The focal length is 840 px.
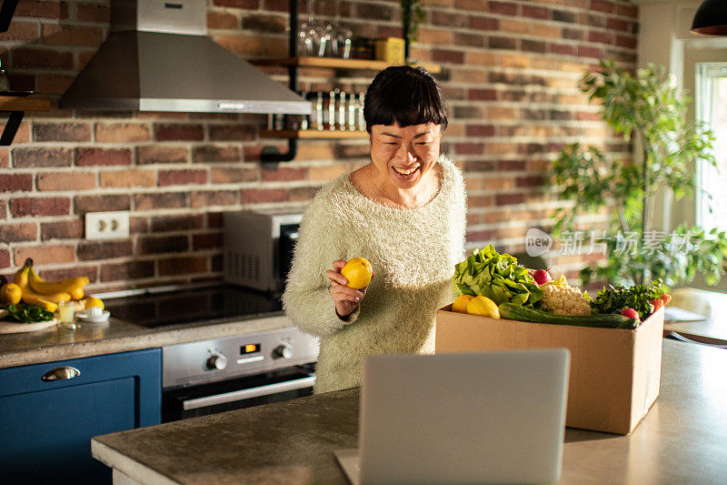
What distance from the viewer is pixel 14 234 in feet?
9.56

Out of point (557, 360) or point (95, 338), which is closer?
point (557, 360)

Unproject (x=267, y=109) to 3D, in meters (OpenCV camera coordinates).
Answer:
(-0.34, -0.47, 2.96)

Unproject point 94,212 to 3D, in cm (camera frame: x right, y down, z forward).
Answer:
(-99, -11, 308)

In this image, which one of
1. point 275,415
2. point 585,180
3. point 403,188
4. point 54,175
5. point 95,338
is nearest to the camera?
point 275,415

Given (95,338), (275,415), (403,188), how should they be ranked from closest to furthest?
(275,415) → (403,188) → (95,338)

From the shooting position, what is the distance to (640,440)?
1.48 meters

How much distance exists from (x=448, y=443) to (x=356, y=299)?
0.59 m

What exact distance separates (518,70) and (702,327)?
2.19 metres

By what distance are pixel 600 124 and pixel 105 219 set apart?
3015 millimetres

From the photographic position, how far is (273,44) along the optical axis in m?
3.47

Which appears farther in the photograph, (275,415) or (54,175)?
(54,175)

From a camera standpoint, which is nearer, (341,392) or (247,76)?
(341,392)

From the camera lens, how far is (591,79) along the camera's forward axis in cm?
443

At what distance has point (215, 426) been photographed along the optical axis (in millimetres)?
1530

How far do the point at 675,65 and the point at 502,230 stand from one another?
1517 mm

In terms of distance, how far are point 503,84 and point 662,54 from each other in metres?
1.21

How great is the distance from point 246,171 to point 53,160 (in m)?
0.79

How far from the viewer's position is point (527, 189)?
14.9 ft

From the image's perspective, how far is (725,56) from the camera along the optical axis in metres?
4.71

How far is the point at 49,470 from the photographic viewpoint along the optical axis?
2.44 meters

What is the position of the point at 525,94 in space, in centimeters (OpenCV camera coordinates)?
(86, -79, 447)

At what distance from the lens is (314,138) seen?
3533 millimetres
